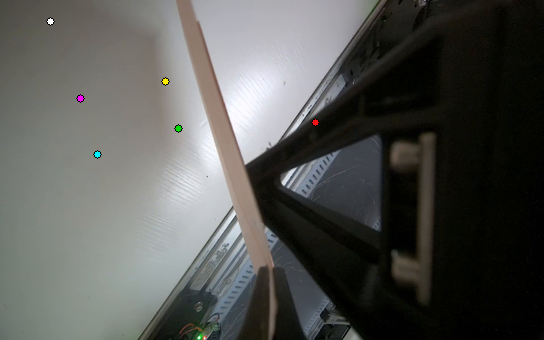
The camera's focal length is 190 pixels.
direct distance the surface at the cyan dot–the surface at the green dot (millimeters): 79
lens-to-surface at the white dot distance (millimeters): 146
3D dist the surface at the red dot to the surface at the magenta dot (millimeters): 214
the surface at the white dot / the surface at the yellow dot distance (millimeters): 82
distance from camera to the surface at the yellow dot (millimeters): 197
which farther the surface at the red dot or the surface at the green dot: surface at the green dot
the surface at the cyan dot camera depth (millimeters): 188
